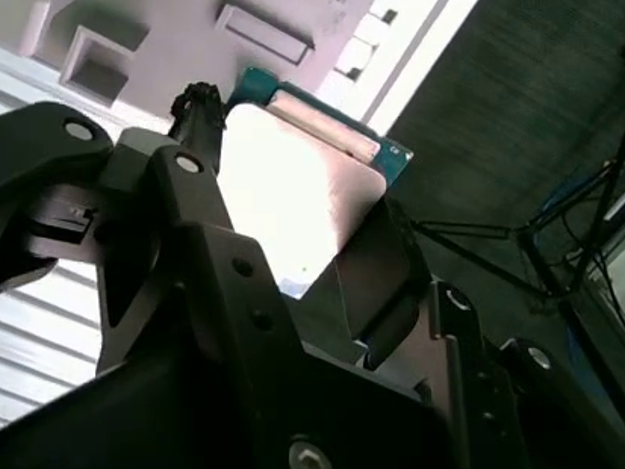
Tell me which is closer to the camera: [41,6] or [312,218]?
[312,218]

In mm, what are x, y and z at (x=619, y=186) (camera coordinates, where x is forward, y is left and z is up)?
(1235, -600, 95)

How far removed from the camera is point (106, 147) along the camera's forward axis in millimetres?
103

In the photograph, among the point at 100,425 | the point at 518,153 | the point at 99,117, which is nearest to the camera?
the point at 100,425

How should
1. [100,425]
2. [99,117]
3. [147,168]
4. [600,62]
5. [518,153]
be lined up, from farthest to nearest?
1. [518,153]
2. [600,62]
3. [99,117]
4. [147,168]
5. [100,425]

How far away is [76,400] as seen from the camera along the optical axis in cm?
6.7

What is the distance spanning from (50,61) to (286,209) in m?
0.276

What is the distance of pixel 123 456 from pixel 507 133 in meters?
1.351

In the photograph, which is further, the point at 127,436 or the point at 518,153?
the point at 518,153

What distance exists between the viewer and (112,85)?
34.5 centimetres

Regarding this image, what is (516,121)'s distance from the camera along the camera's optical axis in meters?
1.305

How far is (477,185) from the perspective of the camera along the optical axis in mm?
1386

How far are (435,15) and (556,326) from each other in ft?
4.673

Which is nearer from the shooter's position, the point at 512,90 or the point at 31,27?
the point at 31,27

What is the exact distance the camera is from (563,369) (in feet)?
0.399

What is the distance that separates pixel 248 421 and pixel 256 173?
0.086 meters

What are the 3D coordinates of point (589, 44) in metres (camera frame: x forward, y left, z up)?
(1.219, -0.543, 0.376)

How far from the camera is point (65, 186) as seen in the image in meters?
0.097

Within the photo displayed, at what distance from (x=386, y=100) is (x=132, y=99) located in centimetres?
16.2

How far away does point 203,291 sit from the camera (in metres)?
0.083

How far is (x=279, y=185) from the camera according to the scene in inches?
5.79

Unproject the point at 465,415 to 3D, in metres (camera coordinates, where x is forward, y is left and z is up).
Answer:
(0.088, -0.021, -0.025)

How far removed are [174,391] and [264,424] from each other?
0.047ft
